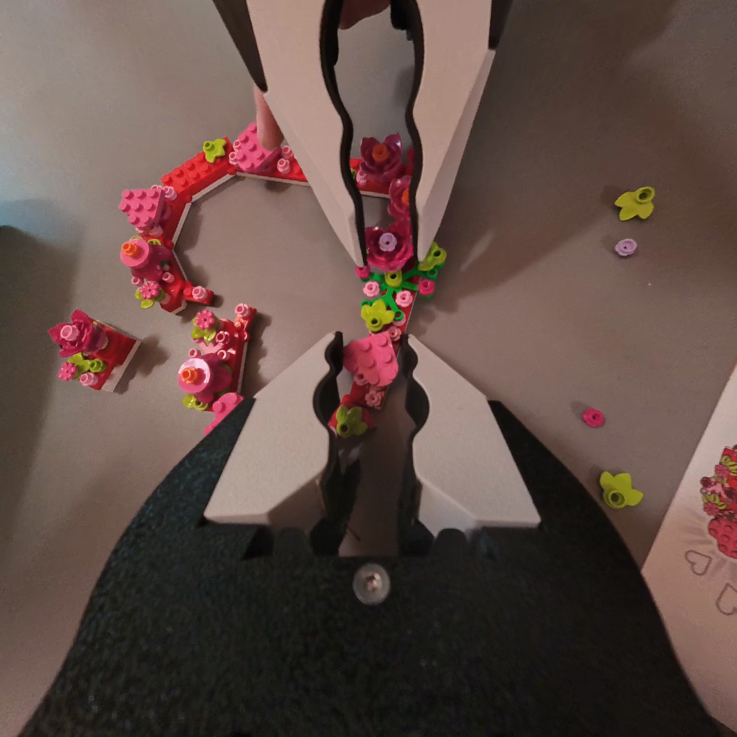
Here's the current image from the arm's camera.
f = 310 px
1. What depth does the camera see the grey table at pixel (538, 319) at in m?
About 0.147 m
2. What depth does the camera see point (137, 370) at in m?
About 0.176 m
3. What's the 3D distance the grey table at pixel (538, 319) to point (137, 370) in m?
About 0.215 m
